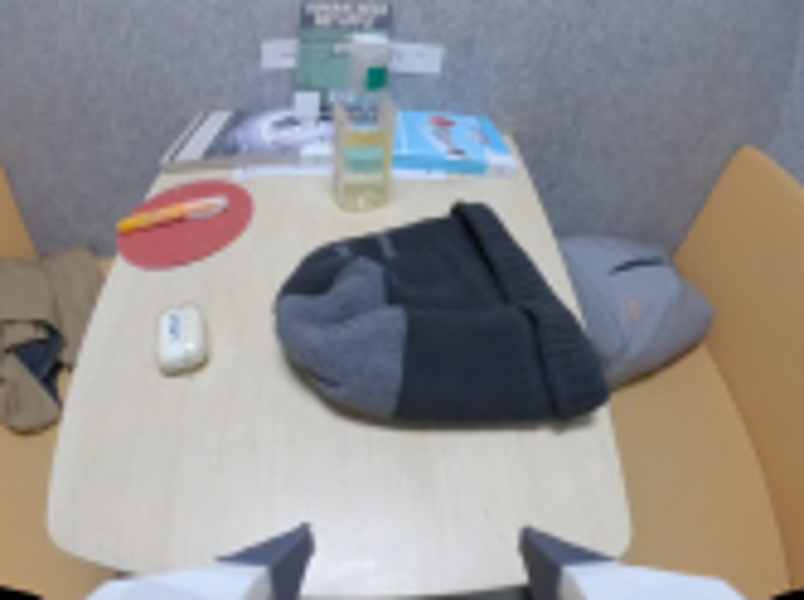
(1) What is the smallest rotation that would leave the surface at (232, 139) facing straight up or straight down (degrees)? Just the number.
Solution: 2
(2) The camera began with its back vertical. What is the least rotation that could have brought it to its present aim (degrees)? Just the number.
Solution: 45
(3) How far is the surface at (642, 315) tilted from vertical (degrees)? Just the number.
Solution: 57
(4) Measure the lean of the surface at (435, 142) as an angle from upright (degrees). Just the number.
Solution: 89
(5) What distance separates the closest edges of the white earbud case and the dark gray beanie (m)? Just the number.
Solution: 0.066
